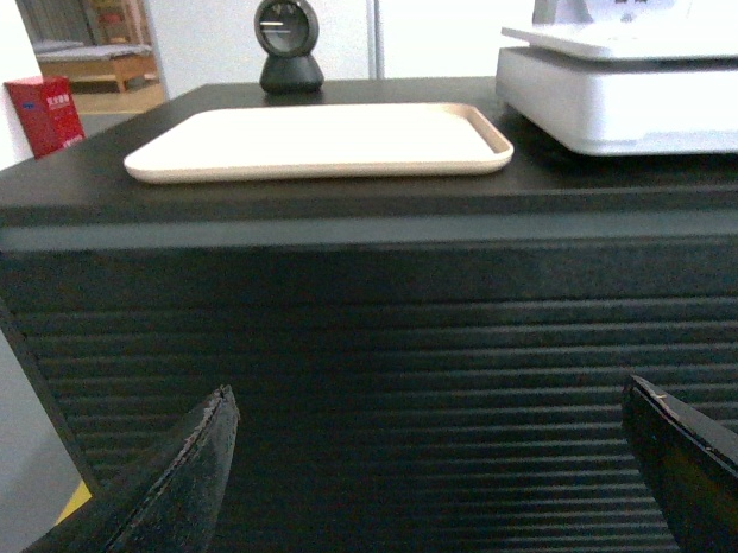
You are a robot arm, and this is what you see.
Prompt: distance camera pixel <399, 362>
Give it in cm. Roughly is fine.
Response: 38 centimetres

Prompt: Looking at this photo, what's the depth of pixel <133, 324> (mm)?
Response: 376 millimetres

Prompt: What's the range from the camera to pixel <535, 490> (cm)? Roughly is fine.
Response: 45 centimetres

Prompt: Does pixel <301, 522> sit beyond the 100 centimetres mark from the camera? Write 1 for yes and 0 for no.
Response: 0

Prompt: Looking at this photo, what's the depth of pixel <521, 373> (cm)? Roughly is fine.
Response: 38 centimetres

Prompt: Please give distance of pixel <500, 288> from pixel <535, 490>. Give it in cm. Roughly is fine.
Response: 23 centimetres

